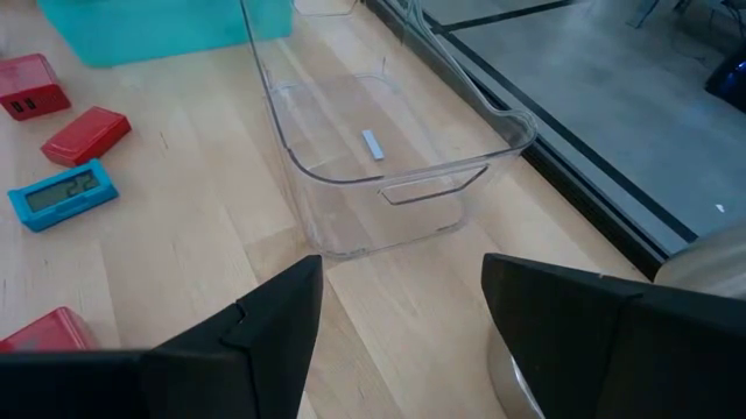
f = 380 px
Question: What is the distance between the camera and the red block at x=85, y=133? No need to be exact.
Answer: Its depth is about 33 cm.

